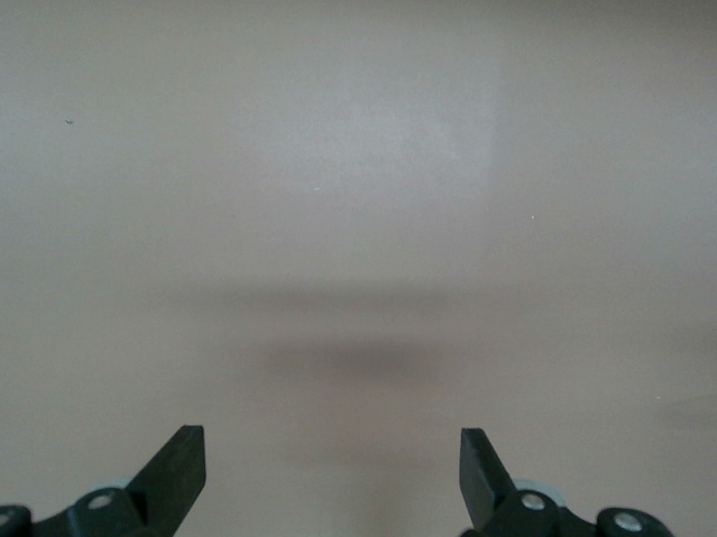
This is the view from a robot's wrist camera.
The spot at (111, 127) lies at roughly 20.7 in from the camera.
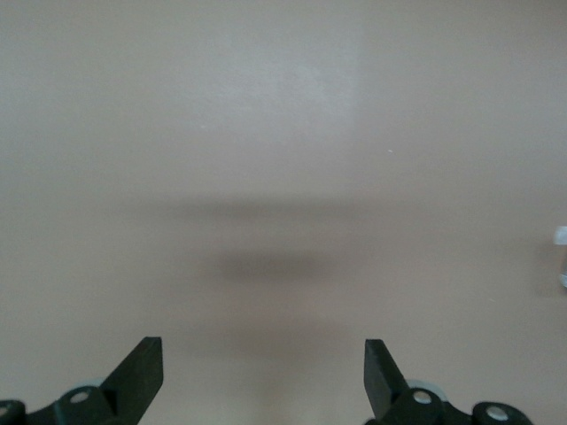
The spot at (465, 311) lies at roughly 22.5 in from the camera.
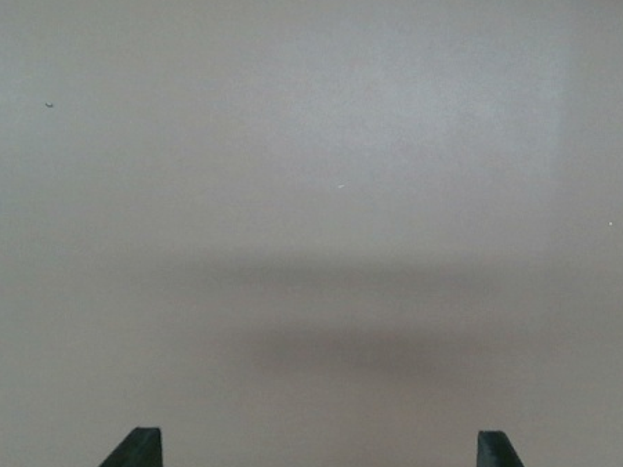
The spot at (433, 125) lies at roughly 20.5 in from the camera.
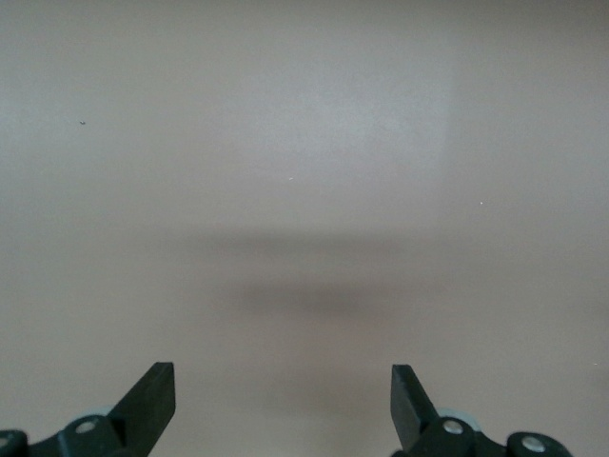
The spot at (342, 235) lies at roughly 21.2 in from the camera.
